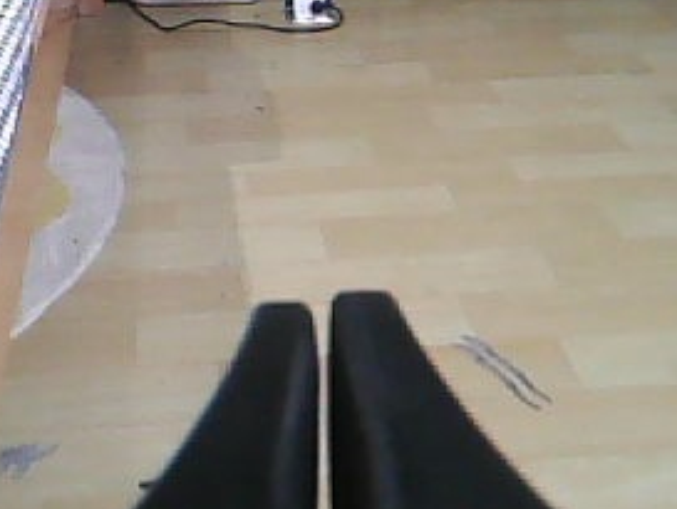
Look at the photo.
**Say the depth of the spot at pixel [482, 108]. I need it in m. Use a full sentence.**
From the viewpoint of this photo, the spot at pixel [482, 108] is 2.320 meters away.

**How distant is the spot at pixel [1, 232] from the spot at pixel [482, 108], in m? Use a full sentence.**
The estimated distance from the spot at pixel [1, 232] to the spot at pixel [482, 108] is 1.225 meters.

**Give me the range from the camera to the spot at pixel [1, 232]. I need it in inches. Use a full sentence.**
From the viewpoint of this photo, the spot at pixel [1, 232] is 51.1 inches away.

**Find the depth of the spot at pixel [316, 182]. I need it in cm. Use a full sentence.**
The distance between the lens and the spot at pixel [316, 182] is 204.8 centimeters.

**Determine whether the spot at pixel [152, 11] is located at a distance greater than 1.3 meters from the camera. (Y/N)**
Y

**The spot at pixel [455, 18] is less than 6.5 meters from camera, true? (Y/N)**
Y

